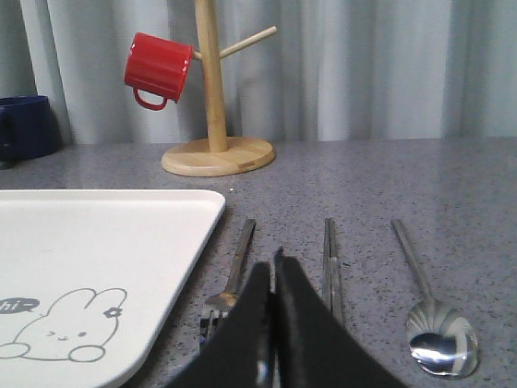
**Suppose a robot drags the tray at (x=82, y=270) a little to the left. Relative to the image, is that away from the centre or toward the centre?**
away from the centre

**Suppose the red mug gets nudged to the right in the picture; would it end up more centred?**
yes

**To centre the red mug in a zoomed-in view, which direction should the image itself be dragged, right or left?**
right

